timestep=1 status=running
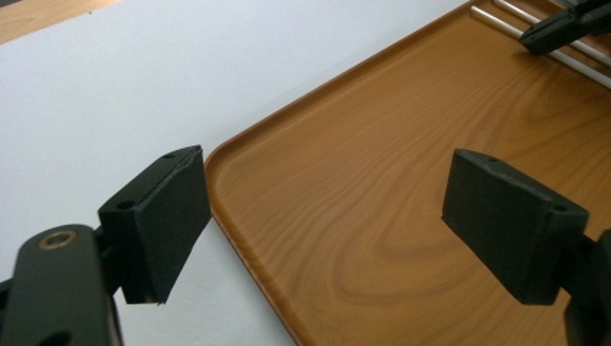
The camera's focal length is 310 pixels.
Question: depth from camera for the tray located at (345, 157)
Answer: Estimated at 9.1 inches.

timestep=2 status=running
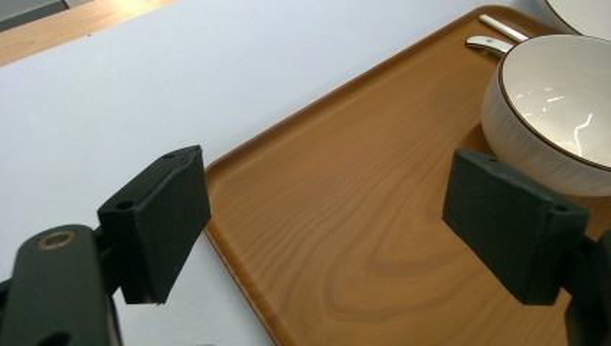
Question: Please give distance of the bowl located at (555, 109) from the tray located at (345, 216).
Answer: Close to 6.1 inches.

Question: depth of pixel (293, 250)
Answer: About 8.1 inches.

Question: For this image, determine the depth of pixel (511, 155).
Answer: Somewhere near 7.5 inches.

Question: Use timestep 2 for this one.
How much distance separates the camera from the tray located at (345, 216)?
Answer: That's 8.6 inches.

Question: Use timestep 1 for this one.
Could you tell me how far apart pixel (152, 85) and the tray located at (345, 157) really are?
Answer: Approximately 7.0 inches.

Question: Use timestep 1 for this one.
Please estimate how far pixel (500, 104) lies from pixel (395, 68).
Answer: Roughly 3.6 inches in a straight line.

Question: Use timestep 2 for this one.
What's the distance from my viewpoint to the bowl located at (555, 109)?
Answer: Maybe 8.0 inches.

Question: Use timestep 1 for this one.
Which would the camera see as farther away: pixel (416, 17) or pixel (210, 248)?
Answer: I'd go with pixel (416, 17).

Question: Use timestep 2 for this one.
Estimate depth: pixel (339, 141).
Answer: 9.9 inches, roughly.

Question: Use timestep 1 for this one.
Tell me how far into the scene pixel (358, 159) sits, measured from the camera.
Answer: Somewhere near 9.1 inches.

